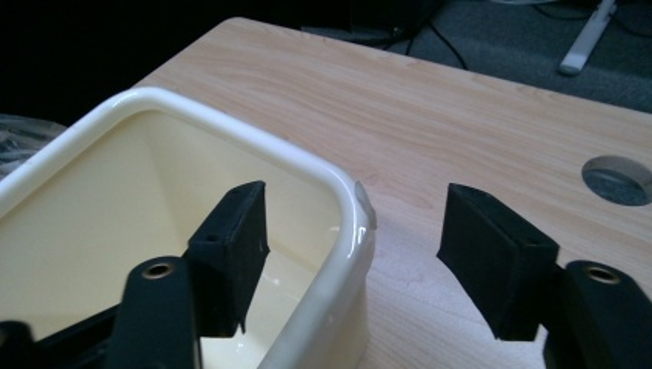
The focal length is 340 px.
Tell me the distance from the camera to the spot at pixel (25, 274).
(1) 10.5 cm (2) 16.6 cm
2
I'm trying to figure out if the spot at pixel (608, 54) or the spot at pixel (339, 269) is closer to the camera. Which?
(1) the spot at pixel (608, 54) (2) the spot at pixel (339, 269)
2
Okay, how far behind the spot at pixel (565, 180) does the spot at pixel (426, 128) sit?
(1) 24.0 cm (2) 11.9 cm (3) 48.3 cm (4) 5.9 cm
4
